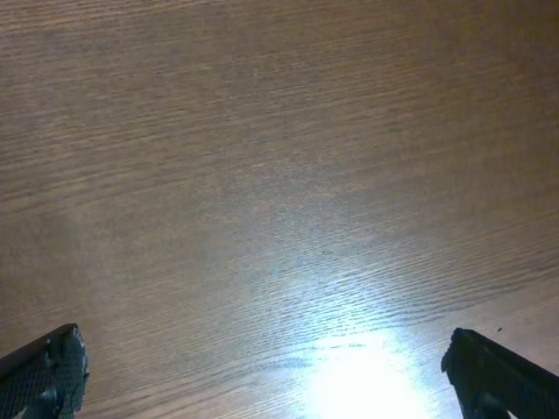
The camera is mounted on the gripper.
distance camera the spot at (x=73, y=146)
No need to be exact.
9 in.
Distance of the spot at (x=522, y=119) from camera < 30 in? (yes/no)
Yes.
Of the spot at (x=553, y=77) and the wooden table located at (x=281, y=175), which is a longer way from the camera?
The spot at (x=553, y=77).
Quick sanity check: the spot at (x=252, y=112) more than 6 in out from the camera? (yes/no)
Yes.
Measure how far the spot at (x=553, y=77) and the wooden table located at (x=281, y=175) are from each other. No need to be exact.
10 in.
